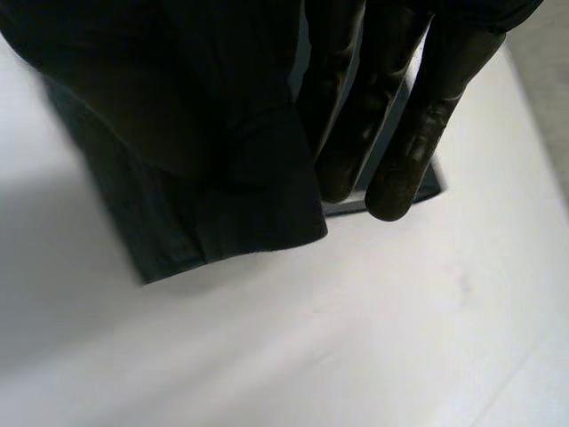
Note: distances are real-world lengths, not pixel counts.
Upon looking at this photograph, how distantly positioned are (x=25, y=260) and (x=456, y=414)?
346 millimetres

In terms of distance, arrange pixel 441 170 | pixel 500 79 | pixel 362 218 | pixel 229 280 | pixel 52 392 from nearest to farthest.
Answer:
1. pixel 52 392
2. pixel 229 280
3. pixel 362 218
4. pixel 441 170
5. pixel 500 79

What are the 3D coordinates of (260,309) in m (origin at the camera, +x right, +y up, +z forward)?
(-0.013, -0.063, 0.225)

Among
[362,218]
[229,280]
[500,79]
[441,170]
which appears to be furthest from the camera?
[500,79]

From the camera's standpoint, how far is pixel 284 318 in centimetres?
23.3

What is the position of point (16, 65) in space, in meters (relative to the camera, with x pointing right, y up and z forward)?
(-0.136, 0.075, 0.178)

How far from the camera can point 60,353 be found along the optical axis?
162 mm

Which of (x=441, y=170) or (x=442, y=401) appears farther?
(x=441, y=170)

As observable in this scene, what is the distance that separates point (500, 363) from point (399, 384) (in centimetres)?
16.2

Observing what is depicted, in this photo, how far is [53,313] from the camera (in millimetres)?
165

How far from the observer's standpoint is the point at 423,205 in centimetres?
35.0

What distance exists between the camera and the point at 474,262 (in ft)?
1.239

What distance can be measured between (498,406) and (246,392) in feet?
0.928

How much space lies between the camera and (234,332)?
0.694 feet

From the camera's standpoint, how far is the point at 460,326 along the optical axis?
0.337 m

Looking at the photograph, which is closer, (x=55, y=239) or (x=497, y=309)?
(x=55, y=239)

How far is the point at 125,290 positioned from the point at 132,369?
0.040m

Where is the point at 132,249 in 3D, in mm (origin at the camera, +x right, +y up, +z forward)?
(-80, -21, 189)

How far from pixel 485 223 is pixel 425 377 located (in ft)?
0.689

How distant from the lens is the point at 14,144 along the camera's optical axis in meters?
0.170

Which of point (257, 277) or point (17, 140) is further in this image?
point (257, 277)

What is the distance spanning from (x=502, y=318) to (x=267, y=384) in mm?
304

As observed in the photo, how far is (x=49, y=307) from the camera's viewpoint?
0.539ft
